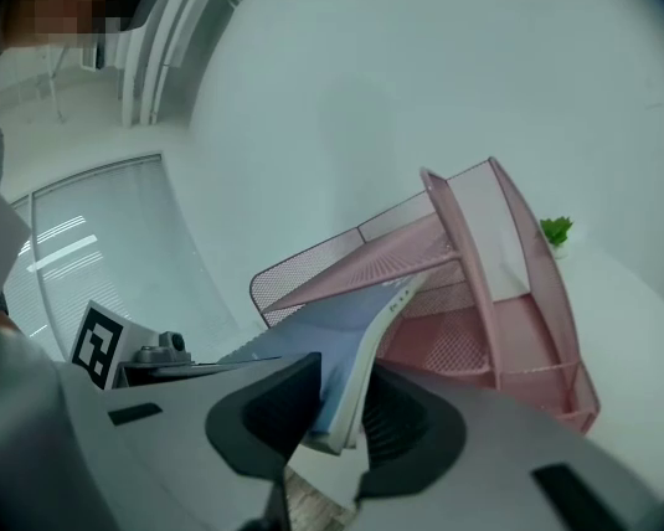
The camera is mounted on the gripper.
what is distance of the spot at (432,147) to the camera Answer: Its depth is about 43.3 cm.
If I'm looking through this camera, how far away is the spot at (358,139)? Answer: It's about 54.4 cm away.
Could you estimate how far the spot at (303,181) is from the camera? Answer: About 71.0 cm.
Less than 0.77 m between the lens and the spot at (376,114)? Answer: yes
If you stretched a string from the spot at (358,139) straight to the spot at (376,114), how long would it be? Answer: About 9.9 cm apart.
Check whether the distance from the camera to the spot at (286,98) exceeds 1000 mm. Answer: no
